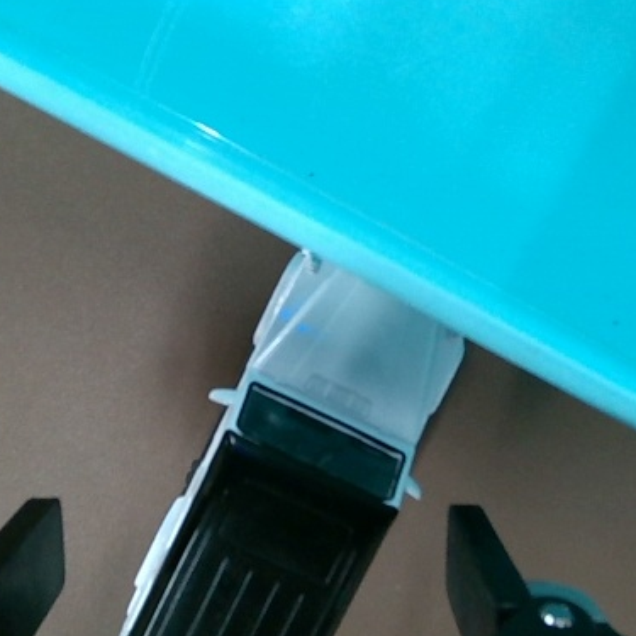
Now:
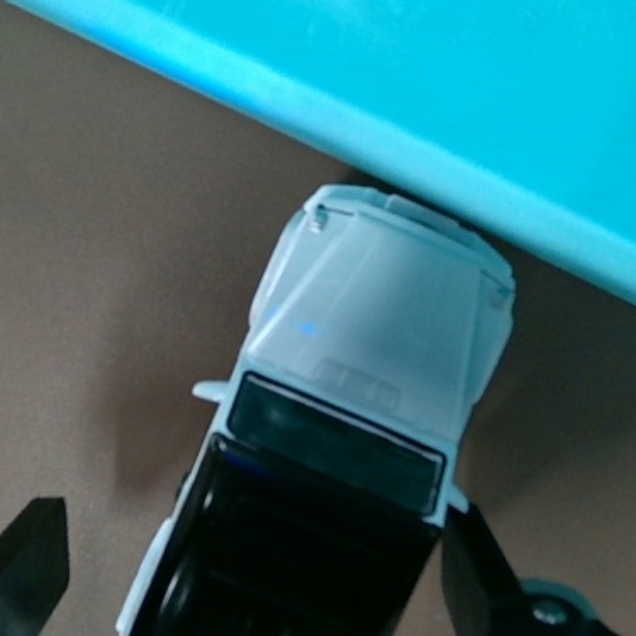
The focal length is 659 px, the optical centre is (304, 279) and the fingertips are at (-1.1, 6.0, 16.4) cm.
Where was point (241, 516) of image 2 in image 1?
[246, 494]
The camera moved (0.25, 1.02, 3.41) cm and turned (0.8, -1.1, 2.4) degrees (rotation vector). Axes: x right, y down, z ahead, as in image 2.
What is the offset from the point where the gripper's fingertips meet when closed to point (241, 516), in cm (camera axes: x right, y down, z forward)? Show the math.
In image 1: (246, 494)
Lens distortion: small
With the camera's turn undone = (246, 494) rotated by (-0.8, 1.1, -2.4) degrees = (268, 506)
Disparity in x = 268 − 241 = 27 px
Pixels from centre = 268 − 304 = -36 px
Depth = (focal length × move right − pixels from centre × move ahead) / disparity = (659 × 0.25 − (-36) × 3.41) / 27 = (164.75 − (-122.76)) / 27 = 287.51 / 27 = 10.6 cm
Right of the camera = (x − centre x) × depth / focal length = (241 − 304) × 10.6 / 659 = -1.0 cm
Down from the camera = (y − centre y) × depth / focal length = (516 − 279) × 10.6 / 659 = 3.8 cm
From the fingertips = (right, down, depth) − fingertips = (-1.0, 3.8, 10.6) − (-1.1, 6.0, 16.4) = (0.1, -2.2, -5.8) cm
Would the fingertips close on that exact spot? no
